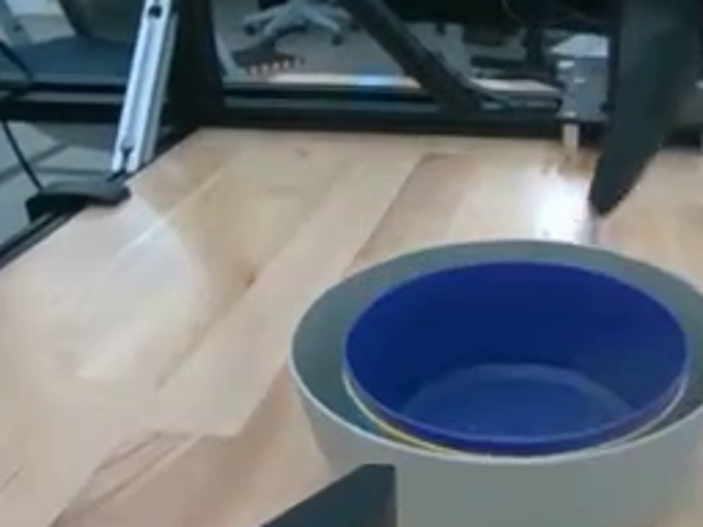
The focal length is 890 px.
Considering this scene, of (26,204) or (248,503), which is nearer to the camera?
(248,503)

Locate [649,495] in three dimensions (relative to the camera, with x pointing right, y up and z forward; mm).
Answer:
(92, -72, 262)

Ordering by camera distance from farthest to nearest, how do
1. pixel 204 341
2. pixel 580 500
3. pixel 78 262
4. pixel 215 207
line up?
pixel 215 207 > pixel 78 262 > pixel 204 341 > pixel 580 500

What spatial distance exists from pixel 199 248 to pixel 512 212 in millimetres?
190

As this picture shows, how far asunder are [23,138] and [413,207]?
40.9cm

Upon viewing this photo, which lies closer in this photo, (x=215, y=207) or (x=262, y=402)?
(x=262, y=402)

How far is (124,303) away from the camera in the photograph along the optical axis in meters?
0.485

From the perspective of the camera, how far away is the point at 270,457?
1.167ft

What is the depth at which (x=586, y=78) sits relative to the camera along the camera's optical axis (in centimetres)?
72.1

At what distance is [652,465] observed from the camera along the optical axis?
0.837ft

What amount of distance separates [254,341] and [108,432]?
83 millimetres

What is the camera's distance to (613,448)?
250 mm

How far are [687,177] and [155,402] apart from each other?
0.393 metres

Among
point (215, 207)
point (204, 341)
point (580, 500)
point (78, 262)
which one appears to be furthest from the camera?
point (215, 207)

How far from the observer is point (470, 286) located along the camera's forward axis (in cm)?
36.3

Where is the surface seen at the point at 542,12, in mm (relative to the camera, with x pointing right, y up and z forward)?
(220, 287, 1025)

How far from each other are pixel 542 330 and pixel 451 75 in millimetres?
384

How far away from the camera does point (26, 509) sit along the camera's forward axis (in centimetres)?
34.2

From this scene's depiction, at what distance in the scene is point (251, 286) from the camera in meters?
0.494

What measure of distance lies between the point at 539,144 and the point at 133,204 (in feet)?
0.967

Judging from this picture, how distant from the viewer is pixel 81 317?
47.6cm

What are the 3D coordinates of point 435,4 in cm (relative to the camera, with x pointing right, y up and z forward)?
(10.2, 30.1, 106.9)

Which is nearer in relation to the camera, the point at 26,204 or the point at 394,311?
the point at 394,311
